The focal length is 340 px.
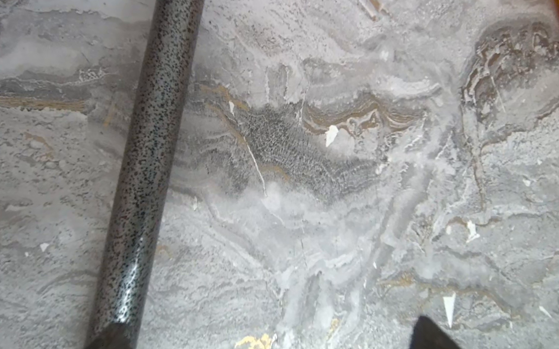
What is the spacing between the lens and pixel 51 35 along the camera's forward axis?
160mm

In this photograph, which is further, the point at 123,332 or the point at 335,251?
the point at 335,251

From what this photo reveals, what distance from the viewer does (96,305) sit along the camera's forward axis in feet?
0.485

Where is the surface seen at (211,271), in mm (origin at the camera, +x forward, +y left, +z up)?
(184, 36, -47)

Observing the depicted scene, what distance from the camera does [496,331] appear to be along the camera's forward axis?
24.1 centimetres

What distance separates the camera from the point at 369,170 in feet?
0.695

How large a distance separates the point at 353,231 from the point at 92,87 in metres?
0.161

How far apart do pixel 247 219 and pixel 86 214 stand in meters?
0.080

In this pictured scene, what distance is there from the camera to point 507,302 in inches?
9.61

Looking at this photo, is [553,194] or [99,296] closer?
[99,296]

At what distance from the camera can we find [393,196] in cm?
21.7

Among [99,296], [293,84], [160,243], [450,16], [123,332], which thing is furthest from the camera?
[450,16]

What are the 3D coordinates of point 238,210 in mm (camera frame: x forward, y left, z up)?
(188, 23, -18)

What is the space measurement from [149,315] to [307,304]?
84mm

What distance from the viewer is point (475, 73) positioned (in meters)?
0.236

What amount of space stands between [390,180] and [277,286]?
0.300ft

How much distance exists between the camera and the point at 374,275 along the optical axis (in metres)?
0.214

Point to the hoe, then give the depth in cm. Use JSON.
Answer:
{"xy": [154, 103], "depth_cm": 14.6}
